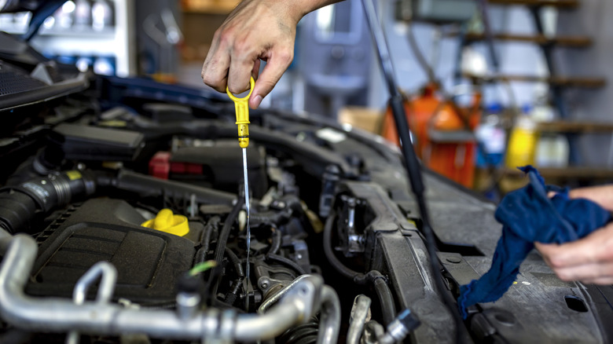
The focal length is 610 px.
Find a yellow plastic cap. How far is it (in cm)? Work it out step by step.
Position in the image: (168, 223)
Opposite edges: (143, 222), (189, 226)
Apparent span = √((189 - 143)² + (226 - 222)²) = 46 px
Physical span ≈ 7.4 cm
Distance from the camera = focal length · physical span / apparent span = 610 · 7.4 / 46 = 98.1 cm
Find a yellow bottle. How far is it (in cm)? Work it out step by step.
Position in the image: (522, 143)
Opposite edges: (516, 166), (528, 116)
Apparent span = √((528 - 516)² + (166 - 116)²) = 51 px
Physical span ≈ 26.1 cm
Distance from the camera = focal length · physical span / apparent span = 610 · 26.1 / 51 = 312.2 cm
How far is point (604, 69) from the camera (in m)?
2.915
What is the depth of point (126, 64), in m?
4.090
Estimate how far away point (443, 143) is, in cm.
287.6
